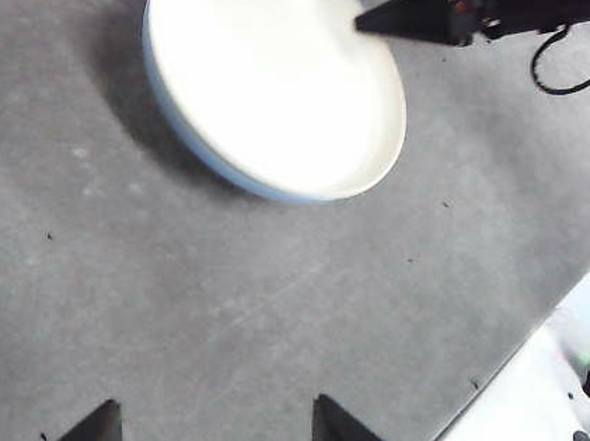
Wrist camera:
- How far forward is the white plate near (273, 62), measured from the fingertips along where the gripper points? Roughly is fine. Tell me briefly.
- 40 cm forward.
- how far should the hand go to the side and up or down to be in front of the white plate near (273, 62)
Roughly is fine. Answer in a sentence.
- Correction is 4 cm to the right and 5 cm up.
- What distance lies between the blue plate near (226, 172) and the tips of the gripper? Roughly is fine. Answer in a sentence.
- I'd put it at 32 cm.
